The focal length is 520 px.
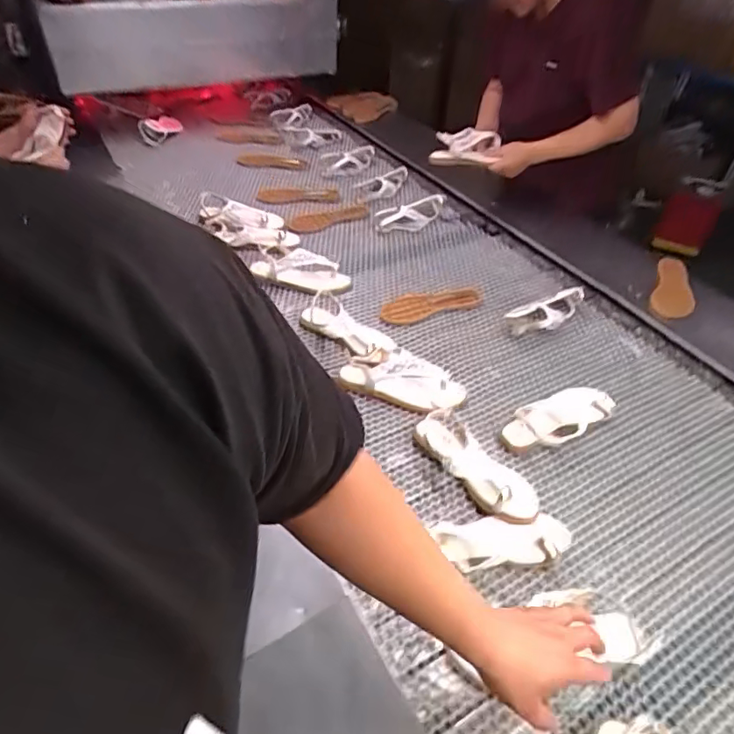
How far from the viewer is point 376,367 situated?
3.198 ft

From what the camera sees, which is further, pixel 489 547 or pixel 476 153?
pixel 476 153

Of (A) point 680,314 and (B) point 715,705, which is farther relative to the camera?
(A) point 680,314

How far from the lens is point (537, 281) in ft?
4.274

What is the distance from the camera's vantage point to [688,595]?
713mm

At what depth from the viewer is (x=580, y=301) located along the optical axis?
45.48 inches

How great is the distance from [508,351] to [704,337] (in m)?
0.511

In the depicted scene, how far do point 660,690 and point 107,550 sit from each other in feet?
2.367

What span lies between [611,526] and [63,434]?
82.9 cm

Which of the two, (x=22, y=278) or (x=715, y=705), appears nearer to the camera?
(x=22, y=278)

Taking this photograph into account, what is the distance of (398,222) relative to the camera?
1465 mm

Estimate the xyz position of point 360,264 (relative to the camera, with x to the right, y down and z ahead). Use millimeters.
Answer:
(-19, -298, 1525)

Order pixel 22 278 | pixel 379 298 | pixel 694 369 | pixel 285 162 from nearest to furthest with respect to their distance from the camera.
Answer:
1. pixel 22 278
2. pixel 694 369
3. pixel 379 298
4. pixel 285 162

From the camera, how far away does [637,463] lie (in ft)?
2.901

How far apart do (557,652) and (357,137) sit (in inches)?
80.85

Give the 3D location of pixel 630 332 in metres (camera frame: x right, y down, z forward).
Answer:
(0.567, -0.075, 1.123)

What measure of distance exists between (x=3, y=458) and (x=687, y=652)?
79.8 centimetres

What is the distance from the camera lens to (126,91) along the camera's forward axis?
2.049 m

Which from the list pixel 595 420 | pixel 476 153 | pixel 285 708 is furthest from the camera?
pixel 476 153

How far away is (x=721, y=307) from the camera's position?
1.237m

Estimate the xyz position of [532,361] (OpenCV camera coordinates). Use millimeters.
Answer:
(334, -11, 1050)

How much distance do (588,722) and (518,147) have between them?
129.3 centimetres

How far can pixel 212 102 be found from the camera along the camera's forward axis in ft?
7.174
